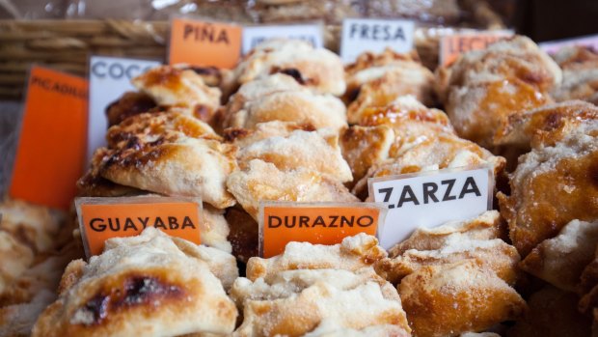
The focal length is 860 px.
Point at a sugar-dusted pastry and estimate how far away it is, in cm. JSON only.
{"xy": [169, 157], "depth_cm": 59.6}
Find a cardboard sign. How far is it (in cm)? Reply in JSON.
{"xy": [51, 139], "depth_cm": 83.4}
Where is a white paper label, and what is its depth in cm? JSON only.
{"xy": [430, 200], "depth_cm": 61.1}
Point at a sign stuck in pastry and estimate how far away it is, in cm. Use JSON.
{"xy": [137, 218], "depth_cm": 57.6}
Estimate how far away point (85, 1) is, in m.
1.009
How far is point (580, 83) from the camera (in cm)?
73.5
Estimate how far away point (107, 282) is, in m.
0.498
